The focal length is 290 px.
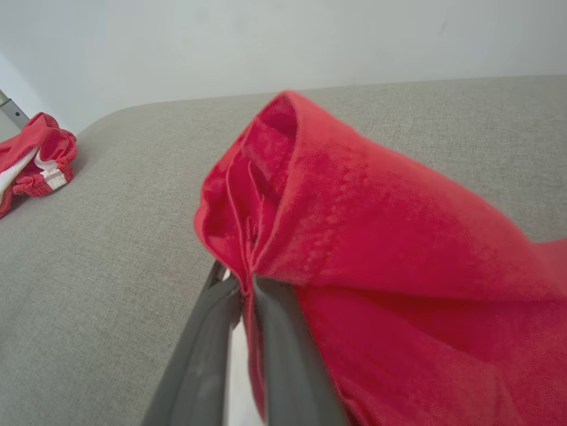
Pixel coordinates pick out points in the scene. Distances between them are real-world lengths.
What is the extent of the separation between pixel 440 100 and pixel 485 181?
0.10 metres

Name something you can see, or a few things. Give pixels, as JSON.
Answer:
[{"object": "red cloth", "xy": [352, 236]}]

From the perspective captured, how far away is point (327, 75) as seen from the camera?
0.49 metres

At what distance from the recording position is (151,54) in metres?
0.59

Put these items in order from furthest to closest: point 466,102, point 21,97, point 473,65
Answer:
point 21,97
point 473,65
point 466,102

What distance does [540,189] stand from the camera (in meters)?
0.16

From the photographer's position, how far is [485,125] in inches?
8.34

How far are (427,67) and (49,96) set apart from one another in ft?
3.40

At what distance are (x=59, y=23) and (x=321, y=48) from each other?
2.032ft

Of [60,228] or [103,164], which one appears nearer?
[60,228]

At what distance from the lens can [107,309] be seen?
18.7cm

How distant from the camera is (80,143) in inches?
16.81

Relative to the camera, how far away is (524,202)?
0.16 metres

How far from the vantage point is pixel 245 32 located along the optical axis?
0.49 meters

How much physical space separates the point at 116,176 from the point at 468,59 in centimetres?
46.9

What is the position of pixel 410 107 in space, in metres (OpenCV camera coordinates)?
(0.103, -0.086, 0.249)

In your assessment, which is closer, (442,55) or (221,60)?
(442,55)

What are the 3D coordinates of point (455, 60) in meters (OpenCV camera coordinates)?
(0.229, -0.204, 0.411)
